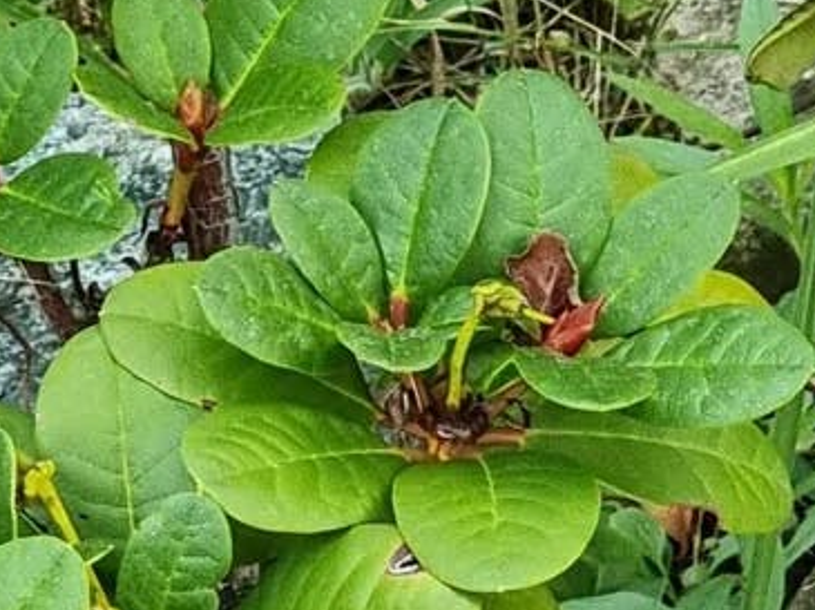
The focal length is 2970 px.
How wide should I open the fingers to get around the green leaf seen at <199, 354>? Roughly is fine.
Just about 38 mm.
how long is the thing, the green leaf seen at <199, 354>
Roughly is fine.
80 mm, roughly.
